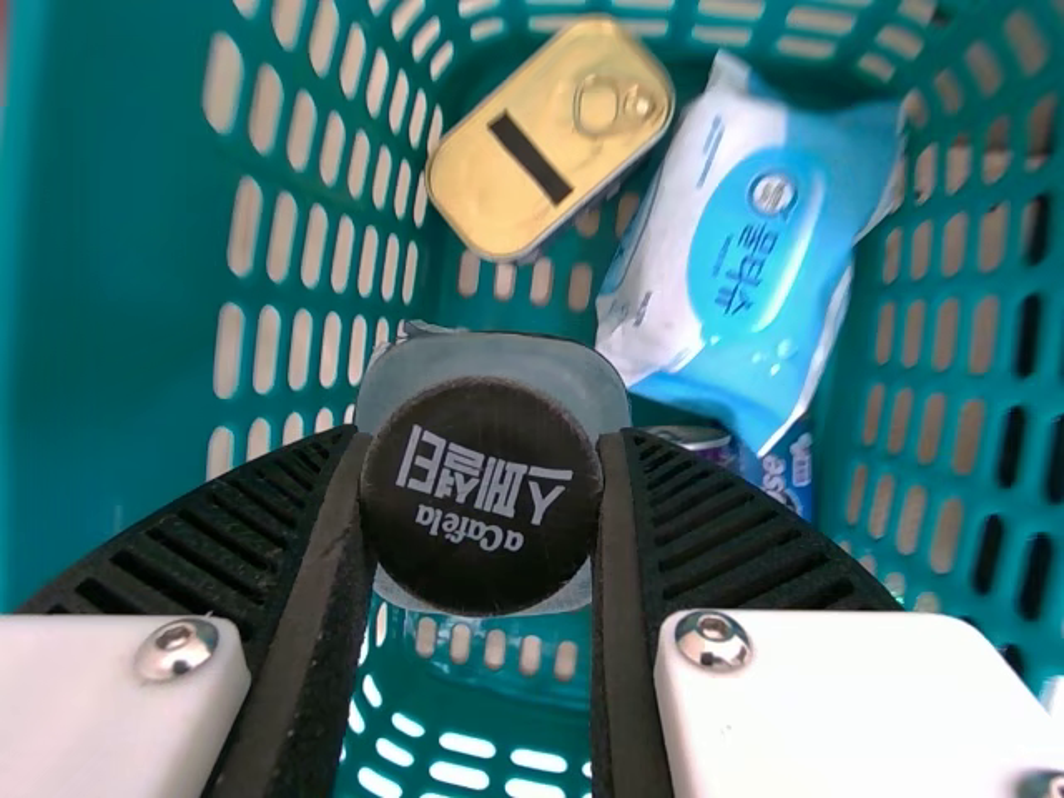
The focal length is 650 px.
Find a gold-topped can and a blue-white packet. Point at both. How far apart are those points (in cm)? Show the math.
Gold-topped can: pixel (586, 107), depth ≈ 25.4 cm
Blue-white packet: pixel (725, 286), depth ≈ 25.6 cm
Offset across the image ≈ 9.0 cm
Depth offset = 25.6 - 25.4 = 0.2 cm
Total distance = √(offset across the image² + depth offset²) = √(9.0² + 0.2²) = 9.0 cm
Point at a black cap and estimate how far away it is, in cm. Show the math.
Pixel: (482, 477)
Opposite edges: (361, 496), (599, 496)
Span in the image = 599 - 361 = 238 px
Actual span ≈ 3.8 cm
Depth = focal length × actual span / span in the image = 650 × 3.8 / 238 = 10.4 cm
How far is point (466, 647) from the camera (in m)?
0.33
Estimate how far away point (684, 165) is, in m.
0.26
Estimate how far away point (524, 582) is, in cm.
10.5
